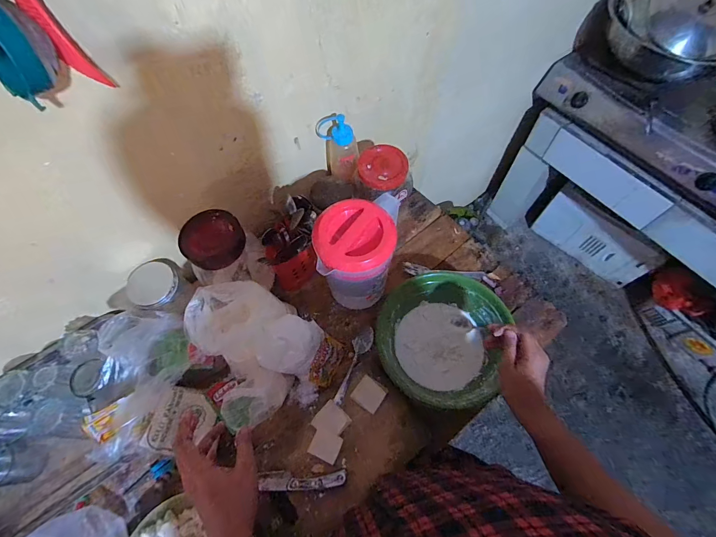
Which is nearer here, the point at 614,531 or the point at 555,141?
the point at 614,531

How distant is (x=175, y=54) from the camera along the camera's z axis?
441 mm

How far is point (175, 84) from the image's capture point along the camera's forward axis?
46.4 cm

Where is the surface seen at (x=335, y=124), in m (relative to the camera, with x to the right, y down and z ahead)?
(-0.046, -0.292, 0.691)

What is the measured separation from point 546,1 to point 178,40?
179.0cm

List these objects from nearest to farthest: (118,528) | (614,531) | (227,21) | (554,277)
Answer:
(614,531) < (227,21) < (118,528) < (554,277)

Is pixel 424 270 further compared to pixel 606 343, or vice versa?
pixel 606 343

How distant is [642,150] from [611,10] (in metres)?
0.422

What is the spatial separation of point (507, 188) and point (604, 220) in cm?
41.2

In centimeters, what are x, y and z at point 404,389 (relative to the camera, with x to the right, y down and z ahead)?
(7.9, 20.5, 57.7)

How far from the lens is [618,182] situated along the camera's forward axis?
44.15 inches

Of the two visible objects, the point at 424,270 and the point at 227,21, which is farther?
the point at 424,270

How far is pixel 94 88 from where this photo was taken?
41.5 cm

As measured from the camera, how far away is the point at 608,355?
4.837 ft

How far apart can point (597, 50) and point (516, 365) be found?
3.755 feet

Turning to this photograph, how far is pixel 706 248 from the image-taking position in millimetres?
1024

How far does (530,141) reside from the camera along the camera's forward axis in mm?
1340

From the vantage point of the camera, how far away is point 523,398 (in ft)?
1.555

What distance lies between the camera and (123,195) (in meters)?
0.540

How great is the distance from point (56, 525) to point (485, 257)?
92.2 cm

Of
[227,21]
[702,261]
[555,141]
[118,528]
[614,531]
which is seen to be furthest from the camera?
[555,141]

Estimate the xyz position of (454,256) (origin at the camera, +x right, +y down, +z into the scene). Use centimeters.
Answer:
(21.6, -2.6, 76.5)

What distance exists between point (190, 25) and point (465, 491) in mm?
607
